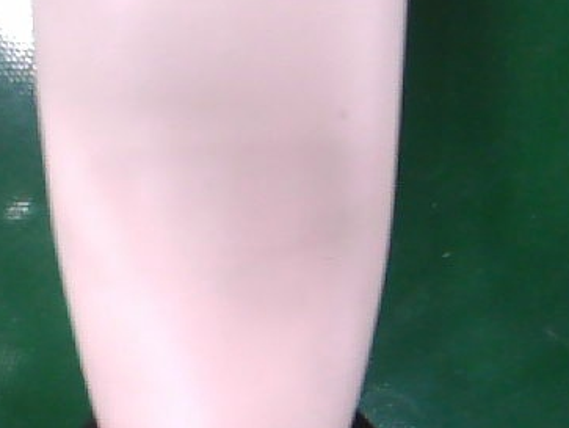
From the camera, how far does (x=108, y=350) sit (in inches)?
3.41

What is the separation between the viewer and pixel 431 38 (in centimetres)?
13.9

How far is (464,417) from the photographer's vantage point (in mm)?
158

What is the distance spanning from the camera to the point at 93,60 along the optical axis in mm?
76

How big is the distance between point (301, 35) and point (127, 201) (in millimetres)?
24

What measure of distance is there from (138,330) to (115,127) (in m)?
0.022

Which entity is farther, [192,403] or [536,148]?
[536,148]

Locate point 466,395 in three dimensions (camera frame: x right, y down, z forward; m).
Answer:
(0.036, 0.036, 0.156)

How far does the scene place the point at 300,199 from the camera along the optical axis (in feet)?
0.270

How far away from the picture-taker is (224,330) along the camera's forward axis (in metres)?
0.083

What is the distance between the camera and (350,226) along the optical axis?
8.7cm

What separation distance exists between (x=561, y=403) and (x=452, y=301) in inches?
1.21

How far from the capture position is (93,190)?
8.2cm

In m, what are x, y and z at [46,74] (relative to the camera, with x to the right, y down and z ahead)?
(-0.026, -0.015, 0.082)

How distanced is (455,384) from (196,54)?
103 mm

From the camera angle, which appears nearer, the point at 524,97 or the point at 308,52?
the point at 308,52

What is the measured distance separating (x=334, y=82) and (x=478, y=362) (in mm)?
91

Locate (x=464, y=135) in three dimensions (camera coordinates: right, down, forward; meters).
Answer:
(0.032, -0.014, 0.143)

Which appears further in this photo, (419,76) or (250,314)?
(419,76)

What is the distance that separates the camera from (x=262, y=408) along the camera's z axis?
0.086m
